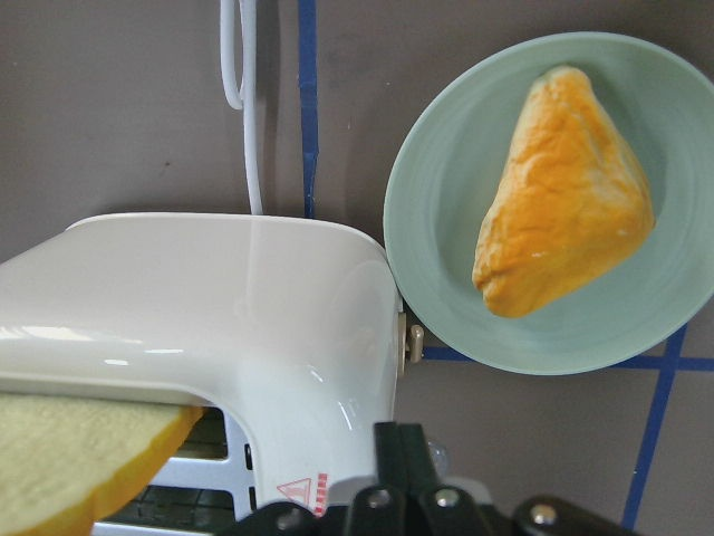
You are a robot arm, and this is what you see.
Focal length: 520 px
From the viewpoint of this photo, the surface at <507, 403> is 365 millimeters away.
Seen from the camera, the surface at <218, 314> lies at a depth of 210 millimeters.
In camera coordinates, the surface at <287, 428> has a depth of 193 millimeters.
Between the surface at <507, 403> and the surface at <549, 34>, the distance is 239 millimeters.
The distance from the camera to the surface at <300, 474> comes out to 199 millimeters.
The surface at <192, 519> appears at a camera distance of 231 millimeters.
